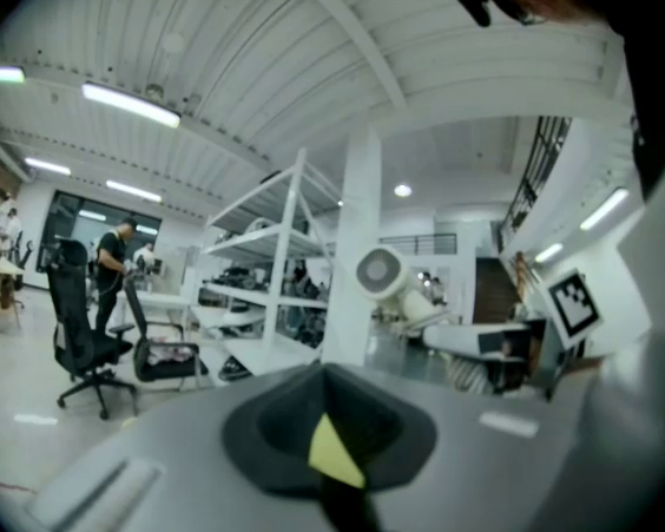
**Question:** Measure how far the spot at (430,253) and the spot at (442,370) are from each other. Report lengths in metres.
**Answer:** About 5.096 m, straight-line.

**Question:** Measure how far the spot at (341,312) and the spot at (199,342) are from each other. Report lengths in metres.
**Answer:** About 2.303 m, straight-line.

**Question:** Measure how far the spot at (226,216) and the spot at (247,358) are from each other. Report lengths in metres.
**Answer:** About 1.660 m, straight-line.

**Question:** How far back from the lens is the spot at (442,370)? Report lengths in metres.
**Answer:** Its depth is about 1.925 m.

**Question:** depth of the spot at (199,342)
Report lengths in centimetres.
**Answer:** Estimated at 204.3 cm.

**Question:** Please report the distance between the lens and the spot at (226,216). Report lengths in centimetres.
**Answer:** 188.8 cm or so.

